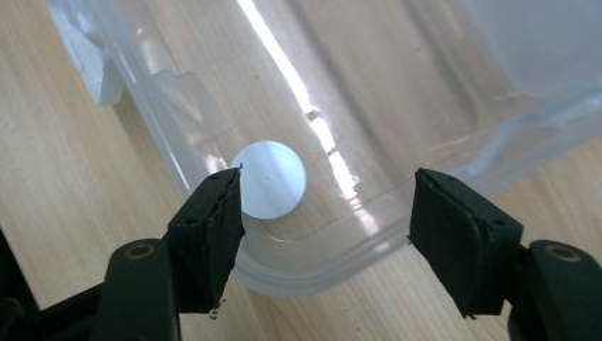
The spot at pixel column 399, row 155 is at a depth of 8.6 in.
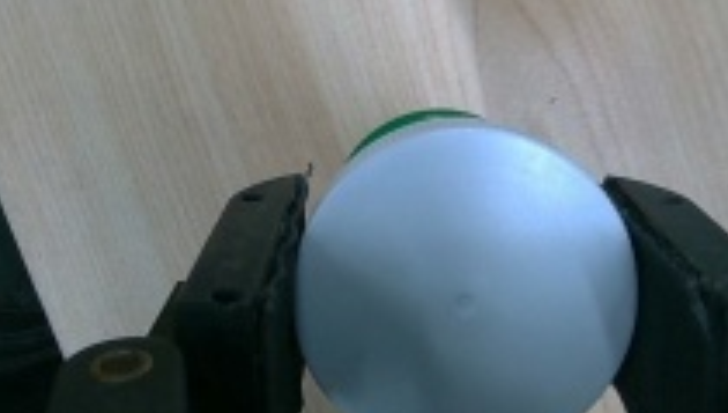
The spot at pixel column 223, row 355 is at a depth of 2.9 in.
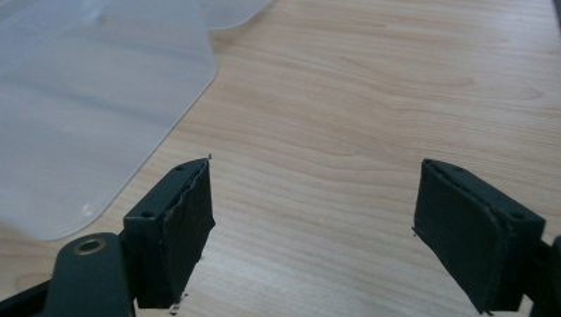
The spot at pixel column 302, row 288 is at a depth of 5.5 in.
